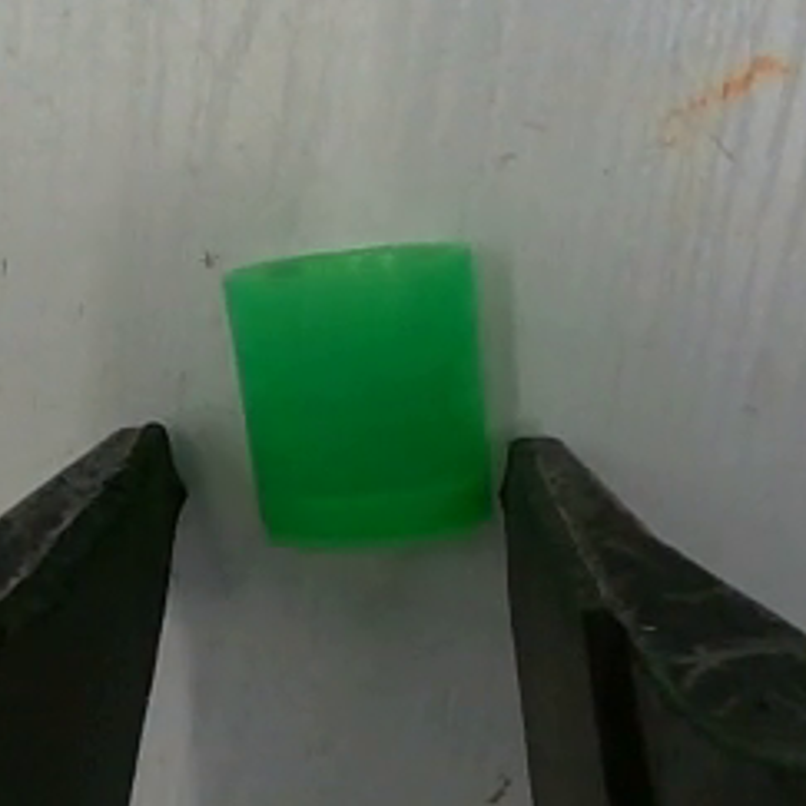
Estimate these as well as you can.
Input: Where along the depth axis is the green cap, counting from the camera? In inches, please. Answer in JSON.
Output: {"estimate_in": 5.5}
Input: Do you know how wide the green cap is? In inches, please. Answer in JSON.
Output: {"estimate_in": 1.0}
